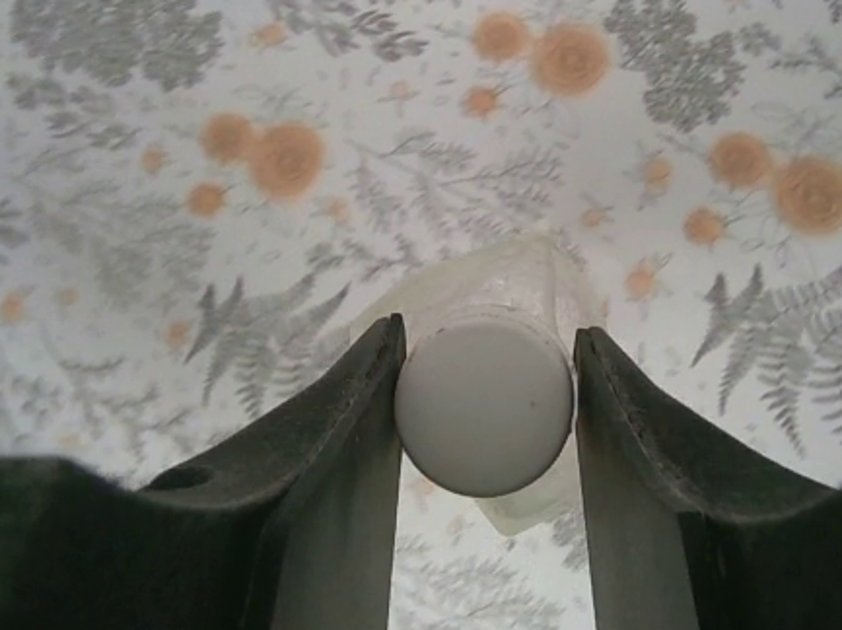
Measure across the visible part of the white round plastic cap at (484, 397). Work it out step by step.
Actual span: about 3.2 cm
Endpoints: (484, 314), (484, 496)
Apparent span = 496 - 314 = 182 px
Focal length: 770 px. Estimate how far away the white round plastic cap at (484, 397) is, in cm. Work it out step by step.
Distance = focal length * actual span / apparent span = 770 * 3.2 / 182 = 13.5 cm
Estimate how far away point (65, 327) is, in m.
0.47
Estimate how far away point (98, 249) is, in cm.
46.6
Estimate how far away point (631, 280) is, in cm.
40.2
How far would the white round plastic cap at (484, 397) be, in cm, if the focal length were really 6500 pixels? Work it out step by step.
Distance = focal length * actual span / apparent span = 6500 * 3.2 / 182 = 114.3 cm
